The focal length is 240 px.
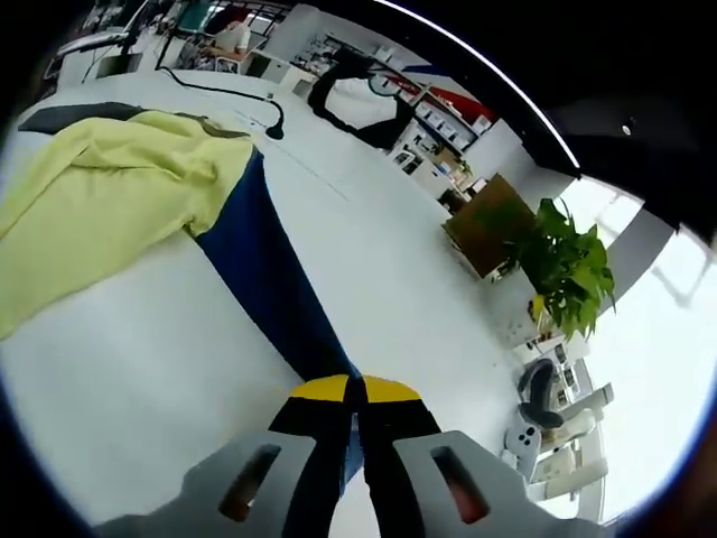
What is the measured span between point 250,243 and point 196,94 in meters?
0.473

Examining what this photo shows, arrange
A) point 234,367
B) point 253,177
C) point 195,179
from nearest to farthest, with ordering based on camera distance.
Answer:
point 234,367, point 195,179, point 253,177

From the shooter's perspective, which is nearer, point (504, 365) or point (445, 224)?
point (504, 365)

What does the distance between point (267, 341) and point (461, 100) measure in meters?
5.466

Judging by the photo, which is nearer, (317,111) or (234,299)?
(234,299)

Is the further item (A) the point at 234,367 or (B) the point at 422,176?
(B) the point at 422,176

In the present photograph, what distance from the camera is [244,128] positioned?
34.8 cm

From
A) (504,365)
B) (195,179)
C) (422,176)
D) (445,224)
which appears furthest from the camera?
(422,176)

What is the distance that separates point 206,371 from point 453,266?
0.528 m

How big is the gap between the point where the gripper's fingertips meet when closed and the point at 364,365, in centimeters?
8.4

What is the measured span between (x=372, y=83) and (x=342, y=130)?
1.220 ft

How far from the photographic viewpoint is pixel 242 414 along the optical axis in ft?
0.384

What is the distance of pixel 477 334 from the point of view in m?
0.392

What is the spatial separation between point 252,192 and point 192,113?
0.873 feet

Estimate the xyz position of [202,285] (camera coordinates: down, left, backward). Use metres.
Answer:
(0.013, 0.119, -0.154)

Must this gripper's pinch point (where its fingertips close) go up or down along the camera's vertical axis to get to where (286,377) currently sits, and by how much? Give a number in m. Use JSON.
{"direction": "down", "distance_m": 0.024}

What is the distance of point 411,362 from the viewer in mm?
243

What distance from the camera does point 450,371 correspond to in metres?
0.274

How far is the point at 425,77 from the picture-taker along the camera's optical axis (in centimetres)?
368.4

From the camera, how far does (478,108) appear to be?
11.765ft

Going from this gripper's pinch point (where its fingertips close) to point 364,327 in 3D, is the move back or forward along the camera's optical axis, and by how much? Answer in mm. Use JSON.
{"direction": "forward", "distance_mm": 107}

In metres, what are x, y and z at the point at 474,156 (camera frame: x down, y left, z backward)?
(-2.278, -2.407, -3.999)

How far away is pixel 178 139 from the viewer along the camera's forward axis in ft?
0.660

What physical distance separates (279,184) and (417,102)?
496.3cm

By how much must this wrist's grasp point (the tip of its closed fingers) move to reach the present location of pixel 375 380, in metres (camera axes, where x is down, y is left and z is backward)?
(-0.003, 0.002, 0.026)

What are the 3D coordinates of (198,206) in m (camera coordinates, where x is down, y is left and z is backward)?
(-0.058, 0.150, -0.183)

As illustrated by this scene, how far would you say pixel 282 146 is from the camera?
38.8 centimetres
